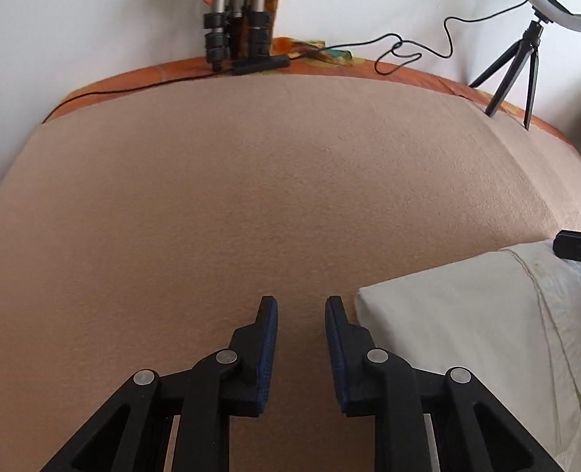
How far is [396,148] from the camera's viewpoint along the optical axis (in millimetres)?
209

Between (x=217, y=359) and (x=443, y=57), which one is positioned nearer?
(x=217, y=359)

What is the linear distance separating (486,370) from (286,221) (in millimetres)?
138

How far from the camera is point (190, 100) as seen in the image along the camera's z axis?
230 mm

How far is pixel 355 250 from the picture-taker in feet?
0.494

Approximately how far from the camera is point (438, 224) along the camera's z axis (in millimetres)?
168

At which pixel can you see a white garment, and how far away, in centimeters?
(484, 321), 11.1 centimeters

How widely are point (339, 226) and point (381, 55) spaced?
334mm

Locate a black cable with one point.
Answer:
[417, 45]

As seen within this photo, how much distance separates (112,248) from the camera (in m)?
0.138

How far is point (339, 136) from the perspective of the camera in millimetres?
209

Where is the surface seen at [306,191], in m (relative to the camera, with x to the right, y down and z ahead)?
(0.010, -0.028, 0.172)

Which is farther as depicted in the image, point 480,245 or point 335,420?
point 480,245

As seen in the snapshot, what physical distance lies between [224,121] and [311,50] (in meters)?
0.179

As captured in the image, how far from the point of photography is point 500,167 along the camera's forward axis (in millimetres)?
221

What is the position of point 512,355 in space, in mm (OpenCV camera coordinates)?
(119, 66, 101)

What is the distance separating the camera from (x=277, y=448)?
0.092m

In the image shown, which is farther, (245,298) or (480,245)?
(480,245)

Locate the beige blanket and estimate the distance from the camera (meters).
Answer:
(261,205), 0.162 meters

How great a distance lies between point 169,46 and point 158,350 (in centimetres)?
36.8
